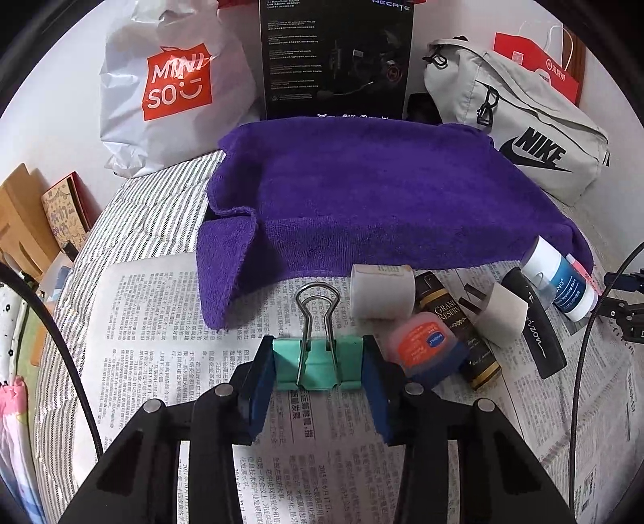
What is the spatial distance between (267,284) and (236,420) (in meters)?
0.094

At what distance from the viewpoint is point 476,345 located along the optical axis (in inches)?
4.46

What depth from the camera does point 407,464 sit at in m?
0.047

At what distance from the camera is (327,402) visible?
10.9 centimetres

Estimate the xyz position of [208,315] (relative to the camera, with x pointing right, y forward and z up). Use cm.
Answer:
(-5.8, 12.1, -1.9)

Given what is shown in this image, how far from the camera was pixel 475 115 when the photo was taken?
24.2 centimetres

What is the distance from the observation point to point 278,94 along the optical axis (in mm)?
270

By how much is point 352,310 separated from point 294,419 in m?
0.062

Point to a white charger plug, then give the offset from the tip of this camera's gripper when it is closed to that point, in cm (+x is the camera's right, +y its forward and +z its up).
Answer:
[499, 319], offset (10.1, -2.1, 1.3)

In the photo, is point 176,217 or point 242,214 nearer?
point 242,214

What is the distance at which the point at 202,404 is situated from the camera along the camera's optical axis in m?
0.065

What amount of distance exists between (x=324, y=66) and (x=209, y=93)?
0.158 metres

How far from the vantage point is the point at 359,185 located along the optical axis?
21.1 cm

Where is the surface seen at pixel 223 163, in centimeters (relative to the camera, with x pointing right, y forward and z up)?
(-8.3, 18.7, 10.2)

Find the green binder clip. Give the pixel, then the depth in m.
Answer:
[318, 364], 0.106 m

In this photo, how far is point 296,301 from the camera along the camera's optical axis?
13.7cm

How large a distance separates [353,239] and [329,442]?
0.106m

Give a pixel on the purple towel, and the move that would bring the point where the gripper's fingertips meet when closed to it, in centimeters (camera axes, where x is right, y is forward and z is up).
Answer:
[362,193], offset (3.9, 7.2, 10.9)

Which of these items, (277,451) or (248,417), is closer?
(248,417)

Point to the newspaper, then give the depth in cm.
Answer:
[152,322], 13.1 cm

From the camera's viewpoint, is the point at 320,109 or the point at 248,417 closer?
the point at 248,417

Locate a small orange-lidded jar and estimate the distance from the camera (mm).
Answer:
(422, 351), 104 mm

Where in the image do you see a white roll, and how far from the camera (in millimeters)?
[382,290], 118 millimeters
